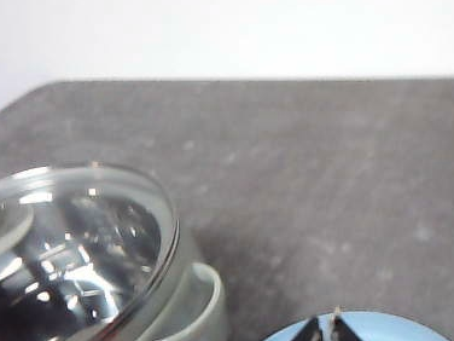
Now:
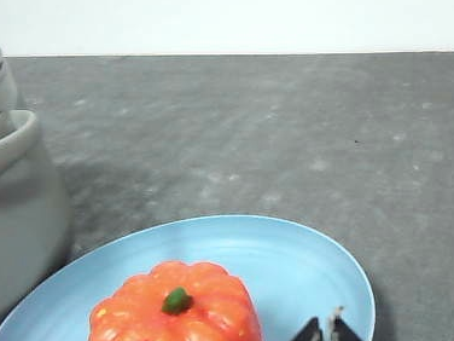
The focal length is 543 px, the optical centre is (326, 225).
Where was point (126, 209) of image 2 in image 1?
[258, 284]
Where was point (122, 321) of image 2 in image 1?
out of view
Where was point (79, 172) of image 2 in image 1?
[208, 237]
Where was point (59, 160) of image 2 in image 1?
[188, 221]
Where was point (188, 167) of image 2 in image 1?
[303, 233]
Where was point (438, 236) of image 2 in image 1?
out of view
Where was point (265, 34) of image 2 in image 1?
[349, 59]
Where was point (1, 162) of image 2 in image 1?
[204, 326]
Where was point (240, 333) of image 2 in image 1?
out of view
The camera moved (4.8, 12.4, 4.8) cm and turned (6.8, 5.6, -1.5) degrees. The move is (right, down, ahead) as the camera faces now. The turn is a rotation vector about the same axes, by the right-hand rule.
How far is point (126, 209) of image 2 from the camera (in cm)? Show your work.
Same point in image 1: (258, 284)
Lens distortion: small
Without the rotation = (258, 284) rotated by (-6.8, -5.6, 1.5) degrees = (199, 349)
Parallax in y = 349 − 209 = 140 px
Pixels from centre = 349 − 225 = 124 px
Depth = (focal length × move down − pixels from centre × move ahead) ÷ parallax = (543 × 12.4 − 124 × 4.8) ÷ 140 = (6733.2 − 595.2) ÷ 140 = 6138 ÷ 140 = 43.8 cm
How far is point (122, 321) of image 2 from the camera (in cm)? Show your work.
Same point in image 1: out of view, so can't triangulate
Estimated depth ≈ 24.0 cm
